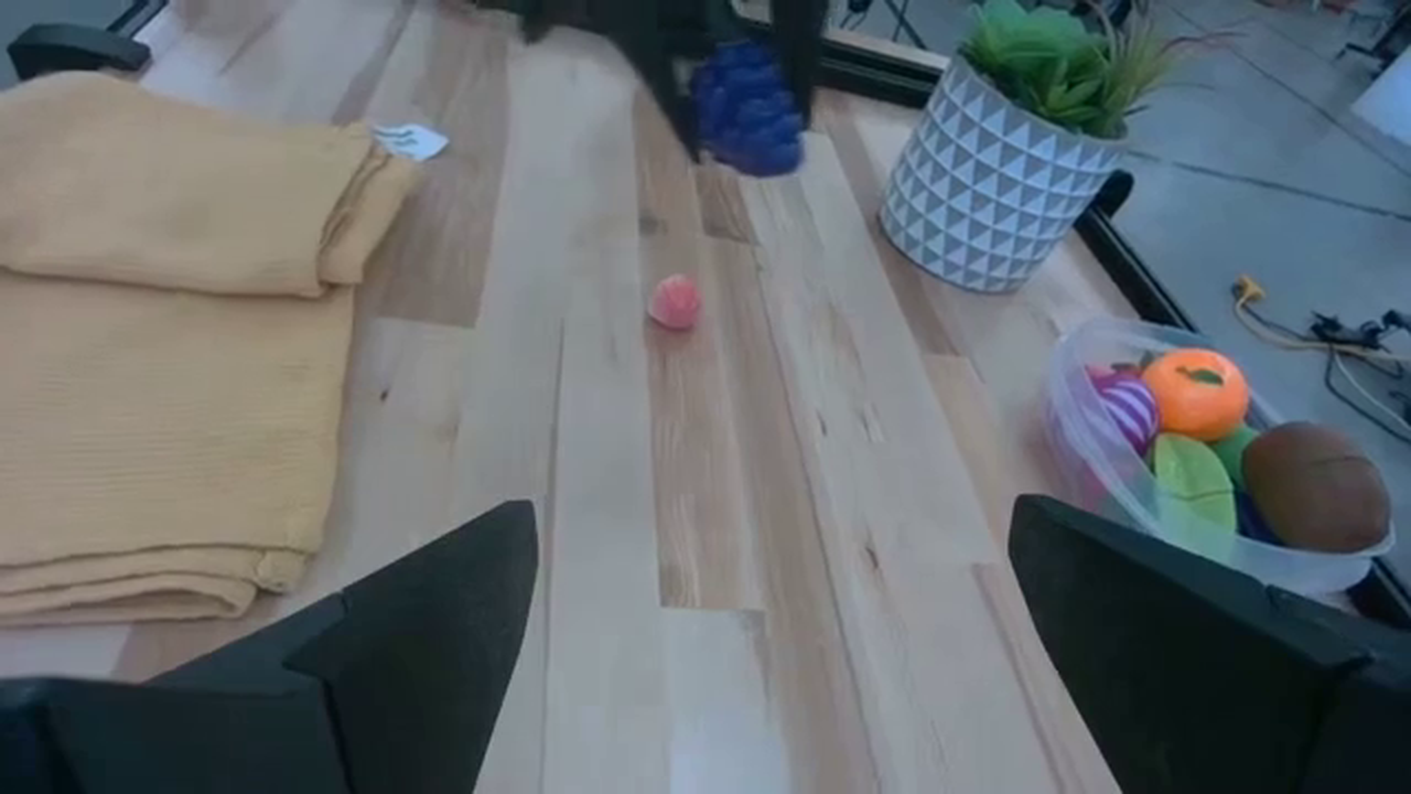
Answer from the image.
If the camera wanted to lean toward the brown fruit @ column 1315, row 486, which way would it lean, left or right?
(A) right
(B) left
=> A
If the plant pot @ column 1002, row 175 were pushed sideways toward the image's nearest edge, would it go left or right?
(A) left
(B) right
=> B
If the image were flipped top to bottom before planning, on which side, right or left, would the plant pot @ column 1002, row 175 appear?
(A) left
(B) right
=> B
